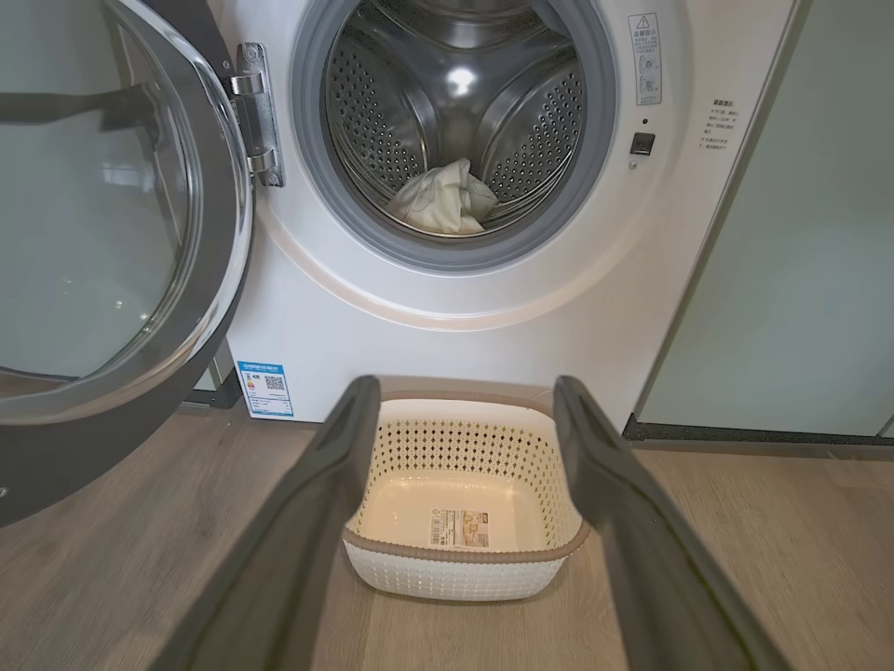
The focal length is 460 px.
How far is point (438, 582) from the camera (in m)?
0.478
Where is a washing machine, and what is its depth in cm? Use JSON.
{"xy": [589, 96], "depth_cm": 45.2}
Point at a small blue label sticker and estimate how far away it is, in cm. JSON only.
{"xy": [263, 376], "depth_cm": 68.1}
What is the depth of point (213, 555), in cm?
58.6
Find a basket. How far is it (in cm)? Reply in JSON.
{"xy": [466, 529], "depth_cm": 63.0}
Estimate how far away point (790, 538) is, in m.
0.664
